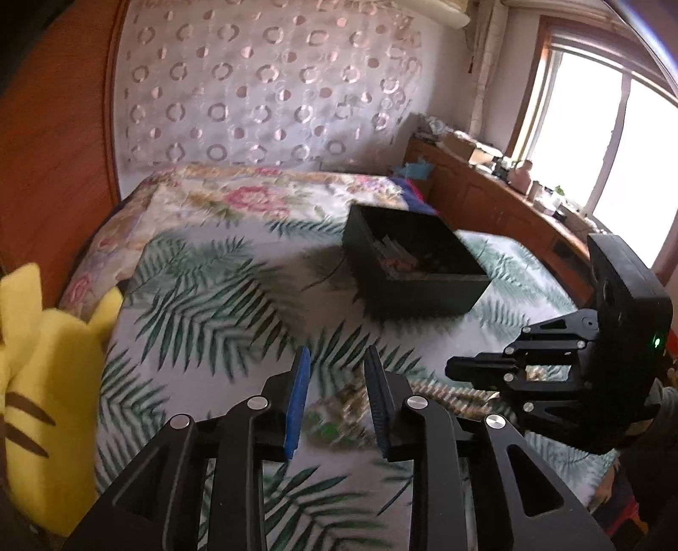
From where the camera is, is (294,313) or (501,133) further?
(501,133)

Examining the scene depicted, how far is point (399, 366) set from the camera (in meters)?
0.210

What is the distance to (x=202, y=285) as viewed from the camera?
9.02 inches

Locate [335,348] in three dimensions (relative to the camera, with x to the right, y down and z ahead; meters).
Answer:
(-0.003, 0.049, 0.212)

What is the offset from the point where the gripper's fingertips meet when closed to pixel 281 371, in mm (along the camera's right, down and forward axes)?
(-43, 27, 56)

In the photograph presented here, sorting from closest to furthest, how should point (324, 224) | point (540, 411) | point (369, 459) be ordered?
1. point (540, 411)
2. point (369, 459)
3. point (324, 224)

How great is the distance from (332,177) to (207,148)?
1.073 metres

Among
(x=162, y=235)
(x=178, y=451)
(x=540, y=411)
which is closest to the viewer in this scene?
(x=178, y=451)

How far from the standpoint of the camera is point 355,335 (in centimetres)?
22.5

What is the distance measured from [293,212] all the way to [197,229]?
683 millimetres

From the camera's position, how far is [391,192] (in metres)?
1.311

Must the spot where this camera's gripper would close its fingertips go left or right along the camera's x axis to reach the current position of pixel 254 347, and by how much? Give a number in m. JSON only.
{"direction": "left", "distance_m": 0.066}

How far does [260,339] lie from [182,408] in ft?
0.279

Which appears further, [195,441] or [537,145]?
[537,145]

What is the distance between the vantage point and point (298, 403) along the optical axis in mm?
87

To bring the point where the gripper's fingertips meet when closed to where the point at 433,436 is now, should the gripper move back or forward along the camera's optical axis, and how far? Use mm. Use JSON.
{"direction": "back", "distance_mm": 70}

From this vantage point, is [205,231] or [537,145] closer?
[205,231]

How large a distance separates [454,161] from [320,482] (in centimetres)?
198.1

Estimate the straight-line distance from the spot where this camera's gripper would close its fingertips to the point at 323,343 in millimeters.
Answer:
84

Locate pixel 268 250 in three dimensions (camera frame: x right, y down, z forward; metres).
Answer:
(-0.079, -0.044, 0.287)

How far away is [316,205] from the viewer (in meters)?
1.031

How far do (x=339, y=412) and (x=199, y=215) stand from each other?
0.875 metres

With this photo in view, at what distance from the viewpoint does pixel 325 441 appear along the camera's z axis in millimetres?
153

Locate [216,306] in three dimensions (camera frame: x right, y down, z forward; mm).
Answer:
(-109, 16, 216)

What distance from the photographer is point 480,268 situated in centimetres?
25.2

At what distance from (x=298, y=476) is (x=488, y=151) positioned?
6.667 ft

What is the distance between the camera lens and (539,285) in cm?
37.1
